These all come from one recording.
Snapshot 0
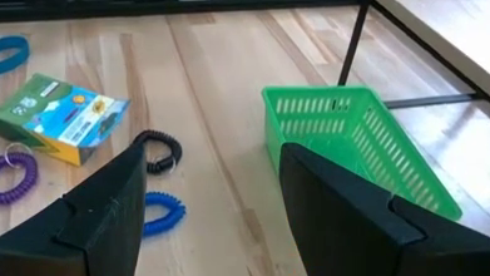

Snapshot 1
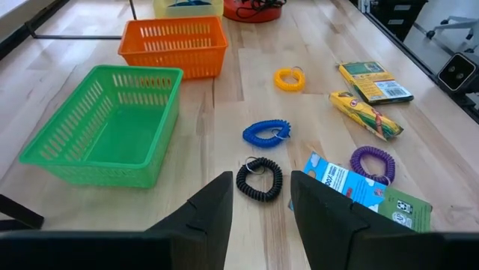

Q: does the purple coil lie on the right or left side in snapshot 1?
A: Right.
